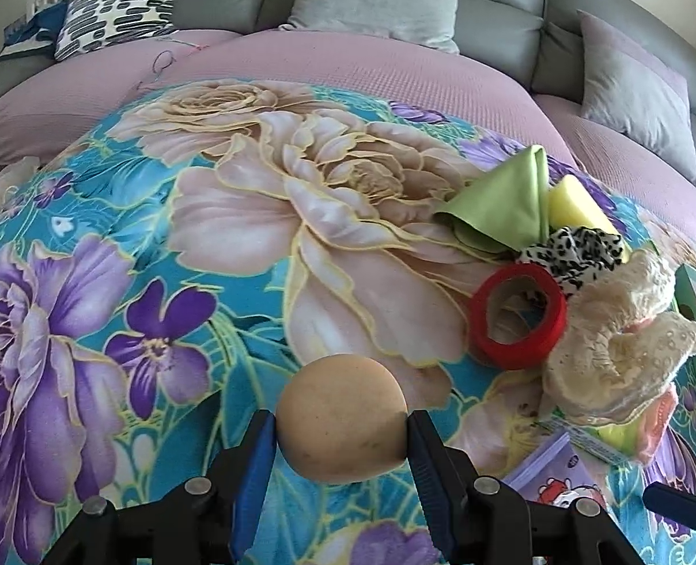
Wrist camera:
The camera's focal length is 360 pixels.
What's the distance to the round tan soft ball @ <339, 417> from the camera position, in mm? That's 110mm.
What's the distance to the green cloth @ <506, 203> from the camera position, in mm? That's 212mm.
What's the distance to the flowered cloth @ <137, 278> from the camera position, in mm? That's 178mm.
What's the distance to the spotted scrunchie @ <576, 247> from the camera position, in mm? That's 181mm.
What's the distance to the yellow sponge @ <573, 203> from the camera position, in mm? That's 198mm.
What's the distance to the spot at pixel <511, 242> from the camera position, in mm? That's 209mm.
